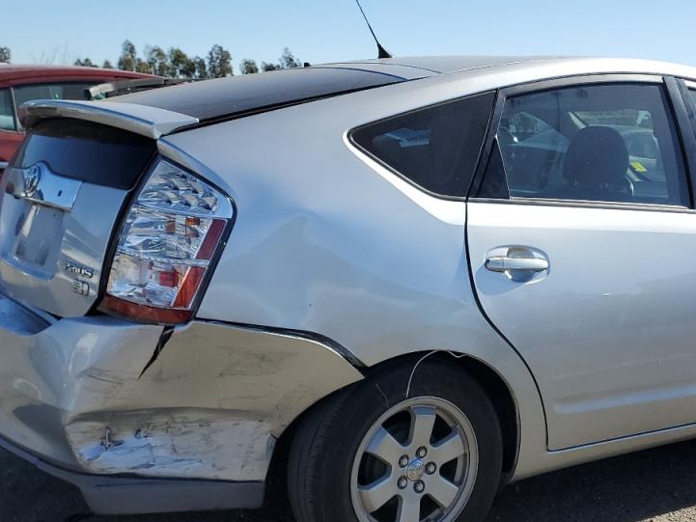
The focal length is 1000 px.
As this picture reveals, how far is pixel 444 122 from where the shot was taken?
3.39 m

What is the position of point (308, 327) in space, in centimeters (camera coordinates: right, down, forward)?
(-12, 20, 297)

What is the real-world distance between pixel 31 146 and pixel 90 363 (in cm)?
115

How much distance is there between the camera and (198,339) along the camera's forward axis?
9.57 ft

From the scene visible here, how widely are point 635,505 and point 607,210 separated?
4.17 ft

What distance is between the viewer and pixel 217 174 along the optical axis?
2997mm

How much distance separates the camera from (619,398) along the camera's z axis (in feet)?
11.8

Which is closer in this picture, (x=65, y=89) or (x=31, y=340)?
(x=31, y=340)

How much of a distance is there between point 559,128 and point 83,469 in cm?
202

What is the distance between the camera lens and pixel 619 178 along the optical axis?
374 cm

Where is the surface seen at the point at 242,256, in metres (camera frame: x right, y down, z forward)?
(-0.30, -0.01, 2.94)

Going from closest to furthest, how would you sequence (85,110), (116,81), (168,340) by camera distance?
1. (168,340)
2. (85,110)
3. (116,81)

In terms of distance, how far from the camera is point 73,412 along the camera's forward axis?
297cm

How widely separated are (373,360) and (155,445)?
692mm

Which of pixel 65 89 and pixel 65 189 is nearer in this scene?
pixel 65 189

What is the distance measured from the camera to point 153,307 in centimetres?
293

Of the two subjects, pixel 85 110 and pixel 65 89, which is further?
pixel 65 89

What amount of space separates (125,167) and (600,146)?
174 centimetres

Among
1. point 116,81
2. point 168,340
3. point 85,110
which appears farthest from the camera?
point 116,81

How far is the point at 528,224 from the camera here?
3382 mm

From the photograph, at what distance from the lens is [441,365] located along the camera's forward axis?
10.6 feet

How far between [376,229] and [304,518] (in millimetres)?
934

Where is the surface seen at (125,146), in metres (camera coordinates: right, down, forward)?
(-0.69, -0.36, 3.22)
